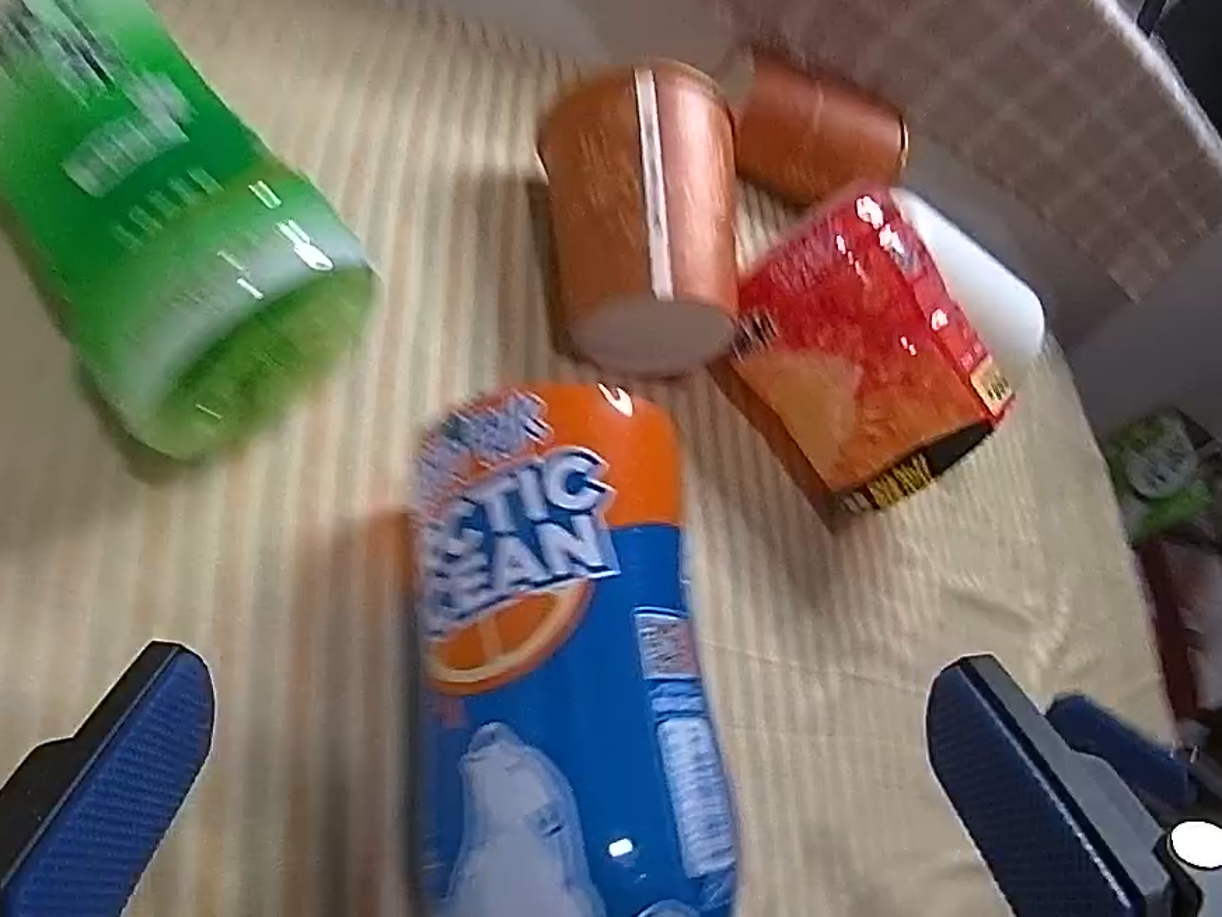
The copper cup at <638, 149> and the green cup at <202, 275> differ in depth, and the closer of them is the green cup.
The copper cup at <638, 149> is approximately 6 centimeters in width.
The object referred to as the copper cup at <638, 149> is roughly 10 centimeters long.
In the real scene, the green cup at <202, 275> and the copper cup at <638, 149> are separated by 15 centimeters, point to point.
